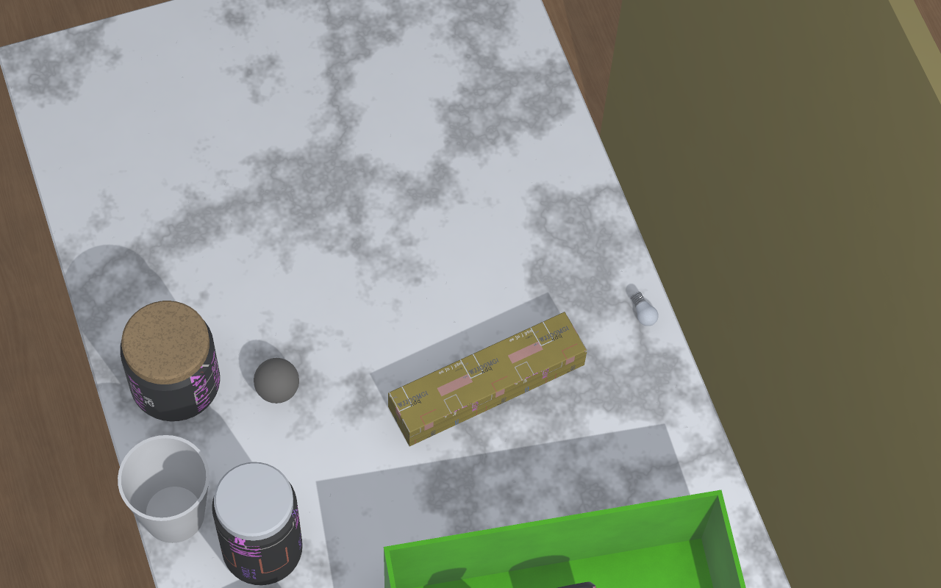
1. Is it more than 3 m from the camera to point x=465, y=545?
No.
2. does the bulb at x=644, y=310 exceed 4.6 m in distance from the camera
No.
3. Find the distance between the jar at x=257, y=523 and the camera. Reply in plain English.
1.86 m, roughly.
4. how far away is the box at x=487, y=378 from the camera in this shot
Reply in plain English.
The depth is 2.03 m.
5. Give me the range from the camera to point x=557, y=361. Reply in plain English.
It's roughly 2.04 m from the lens.
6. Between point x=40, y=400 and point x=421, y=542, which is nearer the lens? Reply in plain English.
Point x=421, y=542 sits closer.
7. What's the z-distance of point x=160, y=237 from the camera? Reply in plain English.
2.12 m from the camera.
